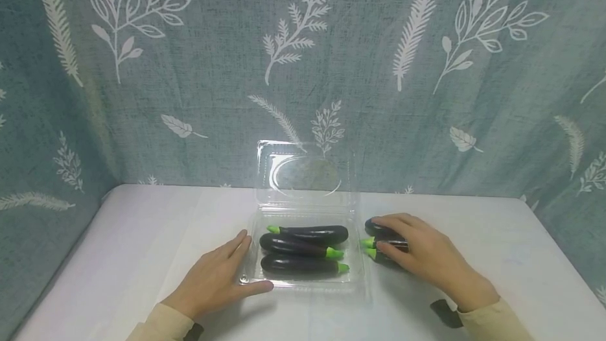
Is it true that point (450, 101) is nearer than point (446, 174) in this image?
Yes

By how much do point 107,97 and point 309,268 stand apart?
1.801 feet

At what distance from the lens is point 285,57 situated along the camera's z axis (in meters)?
0.595

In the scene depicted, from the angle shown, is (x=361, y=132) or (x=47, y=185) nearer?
(x=47, y=185)

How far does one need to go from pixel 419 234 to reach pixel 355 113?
0.317 meters

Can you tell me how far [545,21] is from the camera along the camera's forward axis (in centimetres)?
55.8

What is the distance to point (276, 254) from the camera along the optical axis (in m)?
0.605

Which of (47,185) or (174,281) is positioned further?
(174,281)

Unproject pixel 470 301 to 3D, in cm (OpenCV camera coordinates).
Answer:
(21.9, 19.0, 42.1)

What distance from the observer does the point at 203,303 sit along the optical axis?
44.5 centimetres

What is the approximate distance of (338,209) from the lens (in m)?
0.706

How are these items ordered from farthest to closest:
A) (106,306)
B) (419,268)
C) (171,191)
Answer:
(171,191)
(106,306)
(419,268)

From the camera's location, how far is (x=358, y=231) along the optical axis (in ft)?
2.161

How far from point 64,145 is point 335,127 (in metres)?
0.514

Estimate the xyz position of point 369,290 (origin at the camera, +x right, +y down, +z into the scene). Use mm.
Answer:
(118, 237, 568)

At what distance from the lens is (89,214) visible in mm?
646

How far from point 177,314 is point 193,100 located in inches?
17.52

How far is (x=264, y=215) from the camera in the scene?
0.674 meters

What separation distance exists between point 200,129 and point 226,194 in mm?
179

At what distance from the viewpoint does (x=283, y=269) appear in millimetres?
590

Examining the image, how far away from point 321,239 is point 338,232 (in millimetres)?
38

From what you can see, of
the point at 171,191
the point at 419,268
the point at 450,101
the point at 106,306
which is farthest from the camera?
the point at 171,191

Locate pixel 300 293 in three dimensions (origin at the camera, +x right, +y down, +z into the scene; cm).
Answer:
(-0.5, 24.2, 56.3)
